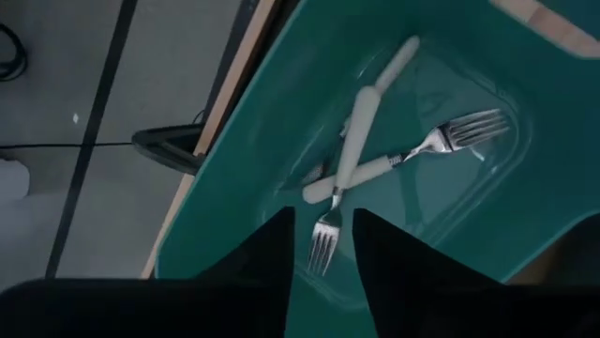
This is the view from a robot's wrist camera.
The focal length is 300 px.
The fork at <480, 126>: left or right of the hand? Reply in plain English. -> I'd say right.
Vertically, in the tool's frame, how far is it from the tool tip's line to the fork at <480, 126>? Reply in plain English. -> Offset is 0.009 meters up.
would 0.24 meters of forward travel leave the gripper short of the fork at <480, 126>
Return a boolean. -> false
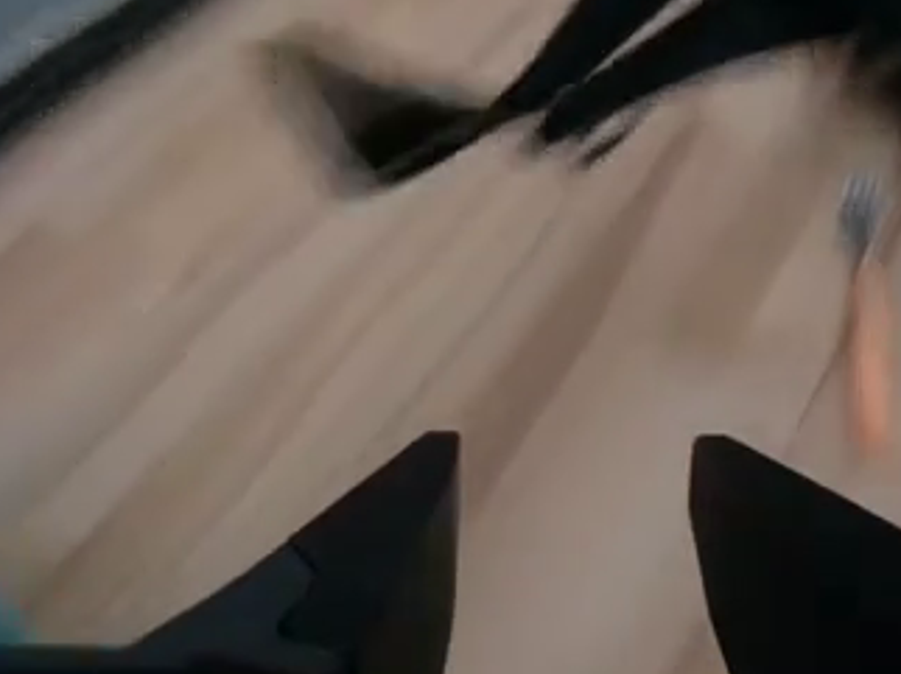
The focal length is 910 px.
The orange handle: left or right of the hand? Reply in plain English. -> I'd say right.
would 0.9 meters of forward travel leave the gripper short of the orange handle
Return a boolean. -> false
